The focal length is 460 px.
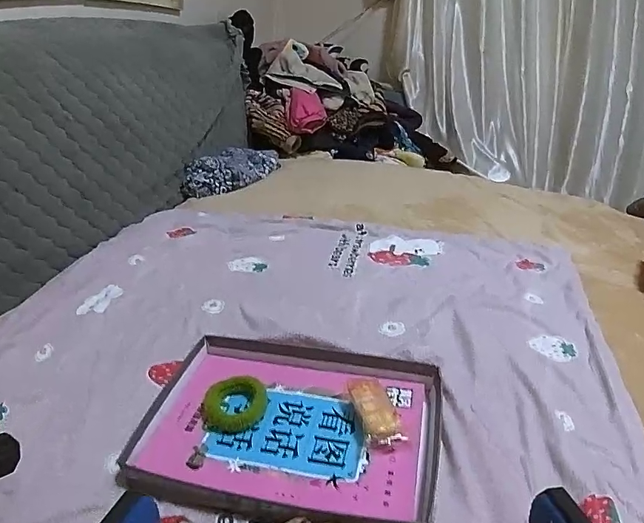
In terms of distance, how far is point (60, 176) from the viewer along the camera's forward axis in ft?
2.960

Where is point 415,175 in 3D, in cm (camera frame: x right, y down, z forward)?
(32.0, -31.1, 156.5)

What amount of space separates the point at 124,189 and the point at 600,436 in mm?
1166

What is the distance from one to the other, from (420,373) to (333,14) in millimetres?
2577

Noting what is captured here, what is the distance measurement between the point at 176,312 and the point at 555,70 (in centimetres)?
248.7

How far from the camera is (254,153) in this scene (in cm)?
163.1

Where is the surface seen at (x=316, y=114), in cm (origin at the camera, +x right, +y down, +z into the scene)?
(-2.7, -61.6, 182.9)

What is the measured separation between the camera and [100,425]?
459mm

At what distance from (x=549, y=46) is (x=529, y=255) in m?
1.974

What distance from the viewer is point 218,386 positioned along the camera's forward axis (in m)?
0.504

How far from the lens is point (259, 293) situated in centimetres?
72.1

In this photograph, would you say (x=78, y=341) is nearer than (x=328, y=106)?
Yes

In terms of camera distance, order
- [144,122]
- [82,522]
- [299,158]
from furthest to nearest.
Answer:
[299,158] → [144,122] → [82,522]

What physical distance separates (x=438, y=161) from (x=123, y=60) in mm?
1586

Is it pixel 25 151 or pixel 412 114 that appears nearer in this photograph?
pixel 25 151

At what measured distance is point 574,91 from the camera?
2.232m

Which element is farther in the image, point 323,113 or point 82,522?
point 323,113

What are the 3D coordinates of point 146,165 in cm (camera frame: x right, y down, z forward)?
(-49.4, -29.2, 121.0)

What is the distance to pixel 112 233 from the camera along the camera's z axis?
1.073 m

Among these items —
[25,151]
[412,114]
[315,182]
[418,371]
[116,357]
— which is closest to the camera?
[418,371]

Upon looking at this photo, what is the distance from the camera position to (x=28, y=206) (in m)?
0.812

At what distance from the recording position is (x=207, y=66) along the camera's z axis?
1.547 m

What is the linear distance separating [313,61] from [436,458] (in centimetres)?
204.4
